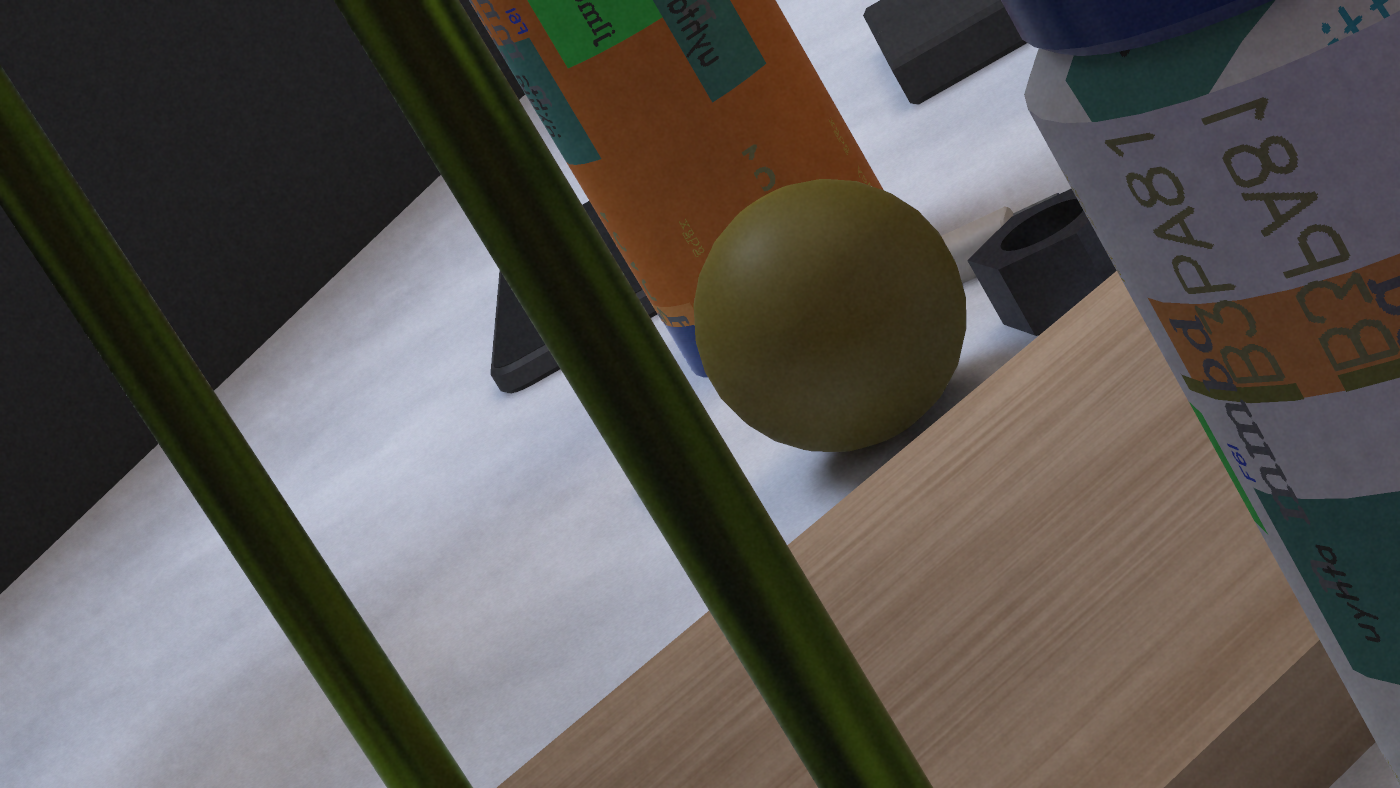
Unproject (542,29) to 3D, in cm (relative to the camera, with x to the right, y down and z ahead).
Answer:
(-3.7, -8.5, 70.9)

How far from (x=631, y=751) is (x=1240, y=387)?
21.2cm

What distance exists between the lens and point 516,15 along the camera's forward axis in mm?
711

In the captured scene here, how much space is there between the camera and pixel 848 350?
23.80 inches

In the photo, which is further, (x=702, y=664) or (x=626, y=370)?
(x=702, y=664)

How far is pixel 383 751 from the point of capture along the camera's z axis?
1.683ft

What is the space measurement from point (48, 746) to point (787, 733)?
1.429 ft

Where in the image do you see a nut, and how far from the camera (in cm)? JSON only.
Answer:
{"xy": [1041, 264], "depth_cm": 63.6}

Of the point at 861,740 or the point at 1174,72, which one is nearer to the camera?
the point at 1174,72

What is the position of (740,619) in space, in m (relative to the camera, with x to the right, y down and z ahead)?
(0.005, 0.027, 0.365)

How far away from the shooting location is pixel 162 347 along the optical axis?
1.616ft

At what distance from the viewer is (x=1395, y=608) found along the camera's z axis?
1.052 feet

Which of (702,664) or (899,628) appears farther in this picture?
(702,664)

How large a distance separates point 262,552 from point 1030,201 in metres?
0.29

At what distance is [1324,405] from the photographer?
0.31 metres

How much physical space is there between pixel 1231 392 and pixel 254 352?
0.78 meters

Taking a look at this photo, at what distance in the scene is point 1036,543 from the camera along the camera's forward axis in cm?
49.6

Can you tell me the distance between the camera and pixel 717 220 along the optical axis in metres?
0.72
